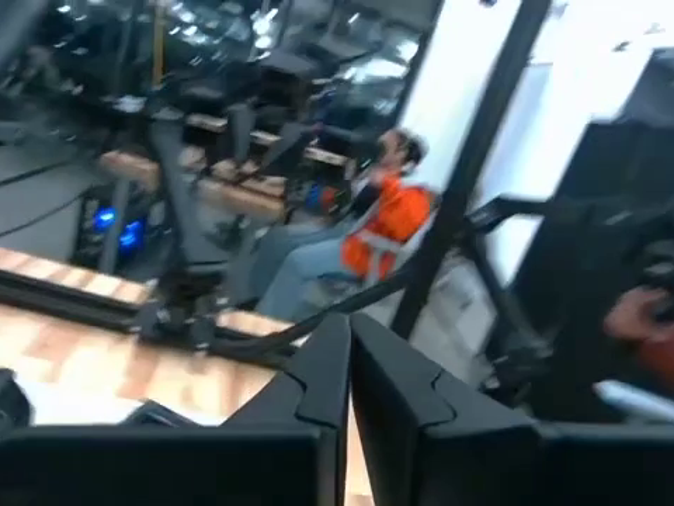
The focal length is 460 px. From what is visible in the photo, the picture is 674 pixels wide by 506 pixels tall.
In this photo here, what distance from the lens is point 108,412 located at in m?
0.544

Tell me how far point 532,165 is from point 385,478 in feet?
14.015

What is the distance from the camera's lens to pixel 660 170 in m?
2.273

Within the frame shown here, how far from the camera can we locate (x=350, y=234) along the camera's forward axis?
7.573 ft

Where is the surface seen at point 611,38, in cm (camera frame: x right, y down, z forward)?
(208.9, -163.6, 359.2)

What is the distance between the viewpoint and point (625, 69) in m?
3.515

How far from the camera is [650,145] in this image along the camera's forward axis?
2.369 meters

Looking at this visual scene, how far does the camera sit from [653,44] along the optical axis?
132.01 inches

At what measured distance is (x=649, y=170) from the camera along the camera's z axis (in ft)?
7.651

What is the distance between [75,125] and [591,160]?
14.447 feet

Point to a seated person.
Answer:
[384,224]

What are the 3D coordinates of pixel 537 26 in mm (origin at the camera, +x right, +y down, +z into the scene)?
(250, -285, 586)

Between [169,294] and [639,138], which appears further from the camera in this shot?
[639,138]

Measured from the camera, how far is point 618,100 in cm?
350.6

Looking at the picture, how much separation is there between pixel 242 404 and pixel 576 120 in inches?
153.73

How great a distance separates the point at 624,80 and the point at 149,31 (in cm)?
395.1

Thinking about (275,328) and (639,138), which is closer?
(275,328)

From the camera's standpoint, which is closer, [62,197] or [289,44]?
[289,44]
